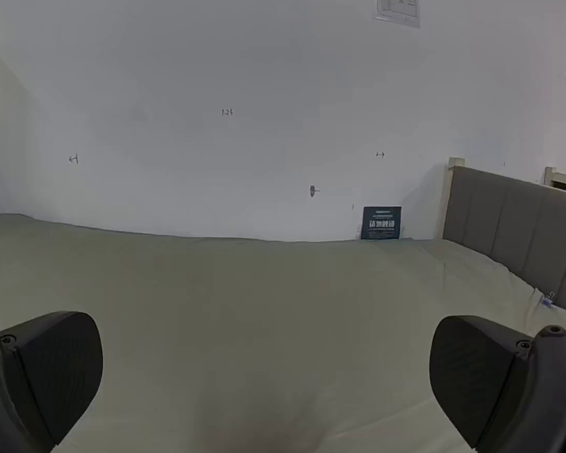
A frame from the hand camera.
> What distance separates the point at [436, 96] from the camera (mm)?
Approximately 1065mm.
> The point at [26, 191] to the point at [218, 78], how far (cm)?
Roughly 101.4cm.
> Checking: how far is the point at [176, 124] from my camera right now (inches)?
The point at [176, 124] sits about 39.1in away.
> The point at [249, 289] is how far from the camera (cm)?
Around 75.5cm.
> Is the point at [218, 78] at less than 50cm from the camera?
no
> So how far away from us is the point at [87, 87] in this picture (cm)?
Roughly 90.0cm.
